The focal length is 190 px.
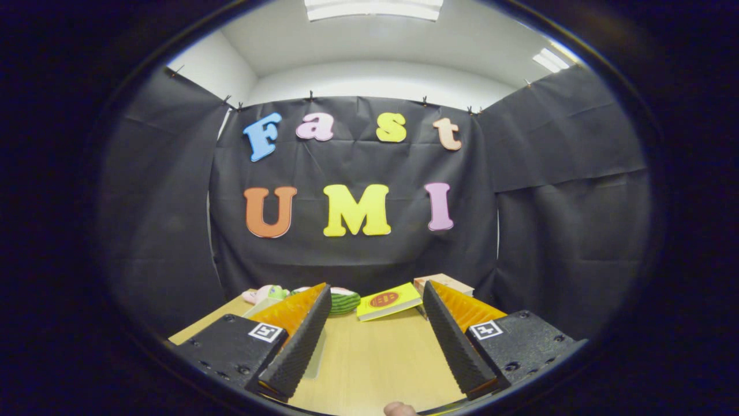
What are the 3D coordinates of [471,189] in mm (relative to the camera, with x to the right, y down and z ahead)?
(607, -146, 1054)

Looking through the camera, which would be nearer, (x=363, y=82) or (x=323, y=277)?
(x=323, y=277)

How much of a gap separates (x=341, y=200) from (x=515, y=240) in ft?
3.547

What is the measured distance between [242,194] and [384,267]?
98.5 cm

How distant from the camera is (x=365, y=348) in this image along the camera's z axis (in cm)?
43.7

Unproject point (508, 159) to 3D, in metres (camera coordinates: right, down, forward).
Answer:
(0.840, -0.361, 0.896)

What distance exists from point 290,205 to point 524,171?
1365mm

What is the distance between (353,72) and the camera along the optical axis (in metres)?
1.095

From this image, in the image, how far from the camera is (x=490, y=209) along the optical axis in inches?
40.66

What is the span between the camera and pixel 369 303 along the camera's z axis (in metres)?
0.721

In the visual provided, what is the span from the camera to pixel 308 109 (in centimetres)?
102.9

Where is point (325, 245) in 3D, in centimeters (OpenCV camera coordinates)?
(-25.9, 21.4, 94.4)

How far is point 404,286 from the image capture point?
79.5 centimetres

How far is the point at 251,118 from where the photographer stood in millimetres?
976

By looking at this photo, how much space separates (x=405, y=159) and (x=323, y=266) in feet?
2.697

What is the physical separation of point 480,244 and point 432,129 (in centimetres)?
89.3

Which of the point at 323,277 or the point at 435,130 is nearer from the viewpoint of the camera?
the point at 323,277

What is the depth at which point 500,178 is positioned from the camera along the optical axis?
0.984 metres

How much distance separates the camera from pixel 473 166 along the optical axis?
106.6cm

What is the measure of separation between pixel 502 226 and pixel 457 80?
4.932ft
